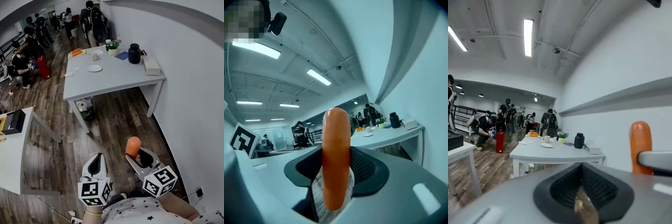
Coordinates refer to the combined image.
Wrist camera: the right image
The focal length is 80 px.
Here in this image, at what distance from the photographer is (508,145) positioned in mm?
2661

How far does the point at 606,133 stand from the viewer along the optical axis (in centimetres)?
90.8

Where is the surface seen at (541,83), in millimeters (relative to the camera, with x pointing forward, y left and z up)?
(3425, 796, 1185)

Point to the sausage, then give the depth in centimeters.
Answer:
[640,146], 9.2 centimeters

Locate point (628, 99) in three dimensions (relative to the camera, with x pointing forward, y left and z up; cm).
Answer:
(71.9, -73.8, 15.9)

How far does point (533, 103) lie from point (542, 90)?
235.0 centimetres

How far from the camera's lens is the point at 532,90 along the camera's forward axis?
330.5 cm

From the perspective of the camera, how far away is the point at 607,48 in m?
1.031

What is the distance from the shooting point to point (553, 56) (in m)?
2.649

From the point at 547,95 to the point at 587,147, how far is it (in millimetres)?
2879

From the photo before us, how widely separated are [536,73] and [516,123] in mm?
3434

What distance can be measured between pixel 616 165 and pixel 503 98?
640.5 cm

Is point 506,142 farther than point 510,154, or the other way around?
point 506,142

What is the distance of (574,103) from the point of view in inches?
71.02

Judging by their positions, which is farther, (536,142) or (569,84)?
(569,84)

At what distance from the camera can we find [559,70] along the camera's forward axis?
316.0cm

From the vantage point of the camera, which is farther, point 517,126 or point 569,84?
point 517,126

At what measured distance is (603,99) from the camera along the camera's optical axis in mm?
1035
